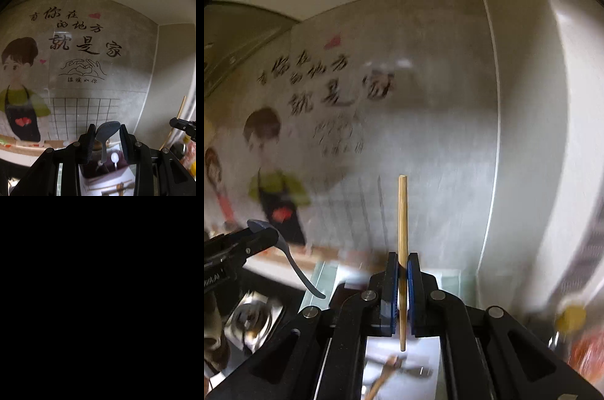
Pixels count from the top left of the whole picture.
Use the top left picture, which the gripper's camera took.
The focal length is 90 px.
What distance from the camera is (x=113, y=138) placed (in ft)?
1.403

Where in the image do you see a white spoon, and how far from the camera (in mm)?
(114,156), 314 mm

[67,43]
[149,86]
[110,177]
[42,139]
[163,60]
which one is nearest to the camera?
[67,43]

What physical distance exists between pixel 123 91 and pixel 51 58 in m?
0.273

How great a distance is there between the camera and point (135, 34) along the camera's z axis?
10.41 inches

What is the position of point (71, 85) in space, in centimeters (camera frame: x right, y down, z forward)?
(-8.3, -4.0, 28.0)

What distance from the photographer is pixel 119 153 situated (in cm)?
33.1

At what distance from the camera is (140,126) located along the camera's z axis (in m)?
0.422

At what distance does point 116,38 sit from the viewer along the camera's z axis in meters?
0.257

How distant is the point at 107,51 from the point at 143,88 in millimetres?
225

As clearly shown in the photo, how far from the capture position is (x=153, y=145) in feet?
1.056

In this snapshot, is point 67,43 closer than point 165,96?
Yes

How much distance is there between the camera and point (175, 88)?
0.793ft

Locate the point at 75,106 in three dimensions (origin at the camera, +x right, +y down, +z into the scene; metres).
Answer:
(-0.076, 0.027, 0.310)

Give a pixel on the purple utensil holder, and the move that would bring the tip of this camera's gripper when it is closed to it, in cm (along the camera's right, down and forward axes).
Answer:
(106, 170), offset (1.3, 21.9, 12.7)

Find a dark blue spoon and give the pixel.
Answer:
(107, 130)

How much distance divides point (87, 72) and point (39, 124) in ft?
0.856

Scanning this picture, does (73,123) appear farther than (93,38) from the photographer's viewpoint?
Yes

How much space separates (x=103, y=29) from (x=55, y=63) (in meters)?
0.181

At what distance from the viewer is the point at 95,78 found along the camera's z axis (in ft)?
0.962
